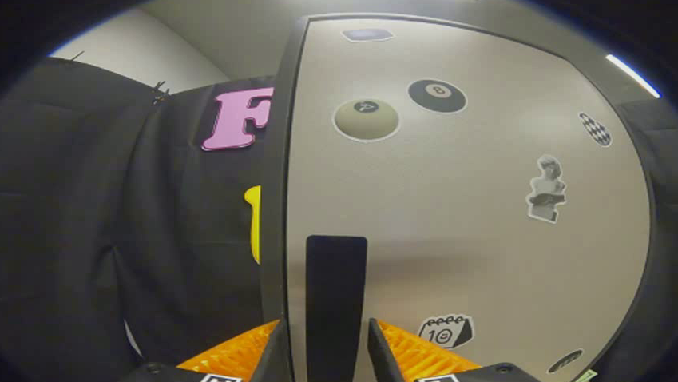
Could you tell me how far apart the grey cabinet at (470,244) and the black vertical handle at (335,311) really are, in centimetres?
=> 10.4 cm.
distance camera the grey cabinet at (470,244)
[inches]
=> 6.1 in.
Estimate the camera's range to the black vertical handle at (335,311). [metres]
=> 0.155 m.
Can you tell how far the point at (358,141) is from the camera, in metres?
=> 0.170 m.
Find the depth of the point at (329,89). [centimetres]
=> 17.9 cm.
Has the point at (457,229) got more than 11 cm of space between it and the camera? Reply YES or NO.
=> YES.
